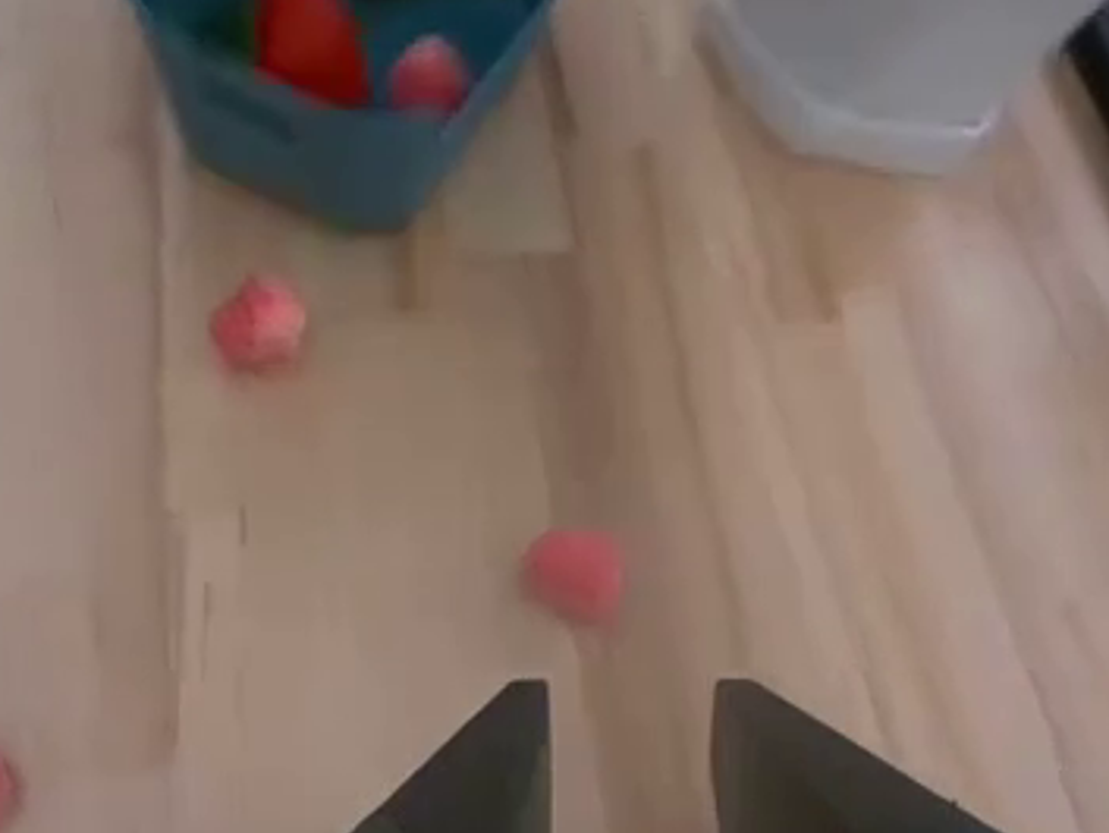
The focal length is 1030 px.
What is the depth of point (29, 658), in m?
0.264
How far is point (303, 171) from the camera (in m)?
0.313
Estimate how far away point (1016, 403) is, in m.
0.366
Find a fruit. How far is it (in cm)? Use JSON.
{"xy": [259, 315], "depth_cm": 29.4}
